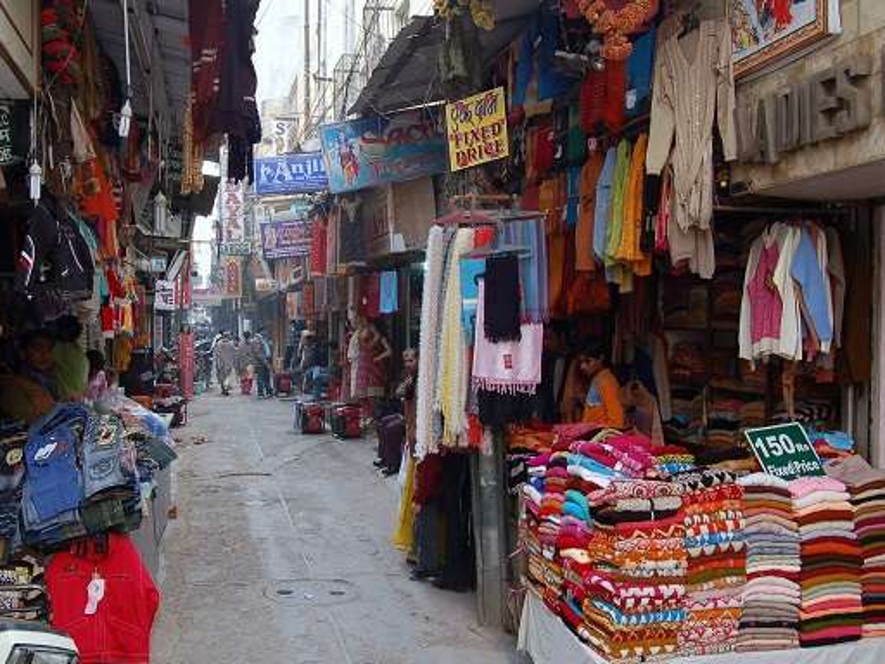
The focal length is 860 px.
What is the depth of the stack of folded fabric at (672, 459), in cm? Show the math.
Edges: (654, 460), (695, 460)
True span ≈ 25.8 cm
Span in pixels = 695 - 654 = 41 px
Depth = focal length × true span / span in pixels = 860 × 25.8 / 41 = 541.2 cm
